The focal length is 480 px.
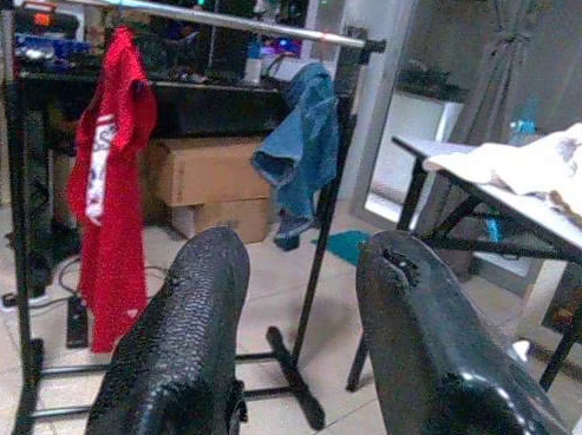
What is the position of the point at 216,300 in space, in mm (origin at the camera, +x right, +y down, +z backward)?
(-11, 13, -72)

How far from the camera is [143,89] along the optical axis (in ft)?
2.560

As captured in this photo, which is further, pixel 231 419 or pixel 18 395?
pixel 18 395

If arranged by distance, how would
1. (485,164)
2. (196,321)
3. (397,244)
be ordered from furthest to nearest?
(485,164) > (397,244) > (196,321)

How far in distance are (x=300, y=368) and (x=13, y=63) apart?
0.974 metres

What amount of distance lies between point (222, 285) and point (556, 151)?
2.880 ft

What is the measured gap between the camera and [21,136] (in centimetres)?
82.1

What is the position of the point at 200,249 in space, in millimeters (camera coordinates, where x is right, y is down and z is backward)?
(-16, 6, -84)

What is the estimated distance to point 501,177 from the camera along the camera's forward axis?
779 millimetres

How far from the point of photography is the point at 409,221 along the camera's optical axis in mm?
1058

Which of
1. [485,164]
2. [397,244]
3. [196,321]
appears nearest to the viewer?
[196,321]

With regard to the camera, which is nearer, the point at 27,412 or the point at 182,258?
the point at 182,258

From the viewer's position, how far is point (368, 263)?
0.298 ft

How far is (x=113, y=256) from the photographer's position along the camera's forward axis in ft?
2.932

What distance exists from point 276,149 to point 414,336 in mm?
824

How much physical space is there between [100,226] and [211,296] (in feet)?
2.878

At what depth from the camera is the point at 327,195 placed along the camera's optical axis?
110.3 cm

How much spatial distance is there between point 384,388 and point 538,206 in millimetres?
734

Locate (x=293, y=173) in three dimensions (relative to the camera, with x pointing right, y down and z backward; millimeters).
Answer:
(3, -81, -900)

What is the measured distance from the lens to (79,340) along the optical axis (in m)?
1.202

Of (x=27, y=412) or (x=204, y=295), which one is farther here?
(x=27, y=412)

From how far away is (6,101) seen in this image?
79.5 cm

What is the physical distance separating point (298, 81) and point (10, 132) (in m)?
0.549
